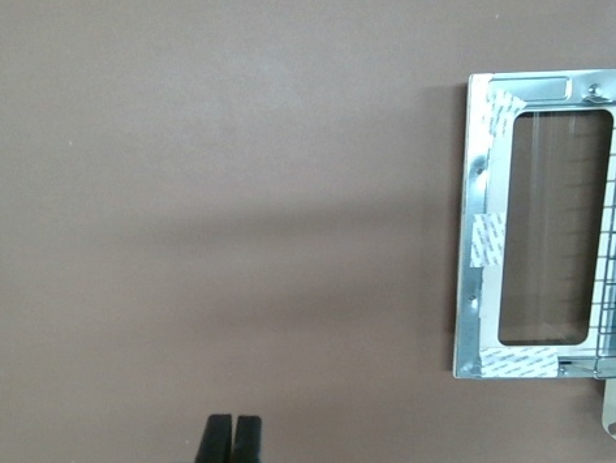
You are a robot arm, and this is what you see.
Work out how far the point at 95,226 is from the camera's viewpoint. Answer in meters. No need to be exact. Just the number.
0.49

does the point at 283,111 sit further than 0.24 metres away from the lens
yes

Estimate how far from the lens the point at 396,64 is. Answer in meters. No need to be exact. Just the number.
0.49

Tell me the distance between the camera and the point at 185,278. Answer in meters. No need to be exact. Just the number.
0.51

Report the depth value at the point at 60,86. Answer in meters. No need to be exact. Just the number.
0.47

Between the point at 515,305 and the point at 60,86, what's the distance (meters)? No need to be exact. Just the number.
0.50

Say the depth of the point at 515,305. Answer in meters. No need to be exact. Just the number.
0.53

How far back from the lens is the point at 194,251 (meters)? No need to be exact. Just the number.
0.50

